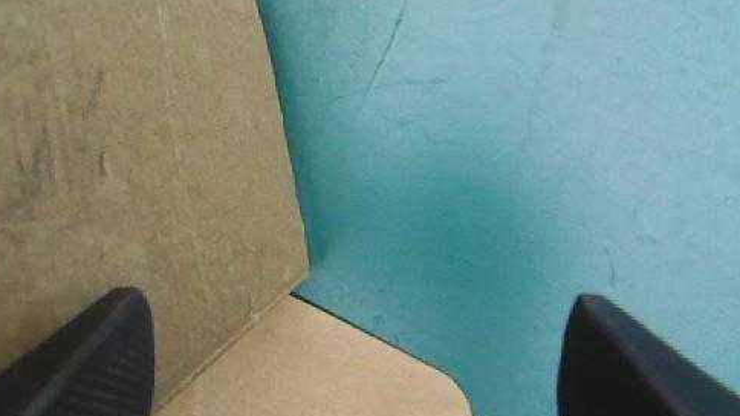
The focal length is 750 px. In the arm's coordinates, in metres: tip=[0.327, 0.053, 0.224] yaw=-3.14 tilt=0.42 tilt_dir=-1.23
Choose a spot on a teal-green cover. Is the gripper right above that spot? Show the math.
Teal-green cover: at (549, 45)
Going straight down, the gripper lands at: (409, 251)
Error right in the picture ≈ 0.046 m
Error up in the picture ≈ 0.072 m
Picture right, in the arm's axes = (cos(yaw), sin(yaw)) = (cos(-3.14), sin(-3.14)) = (-1.000, -0.002)
Picture up, in the arm's axes = (-sin(yaw), cos(yaw)) = (0.002, -1.000)
Move = error right × picture right + error up × picture up = 0.046 × (-1.000, -0.002) + 0.072 × (0.002, -1.000) = (-0.046, -0.072) m
New position = tip + move = (0.327, 0.053) + (-0.046, -0.072) = (0.281, -0.019) m
Distance to move = √((-0.046)² + (-0.072)²) = 0.085 m
Lined up (within 0.02 m)? 0.085 ≥ 0.02, so no
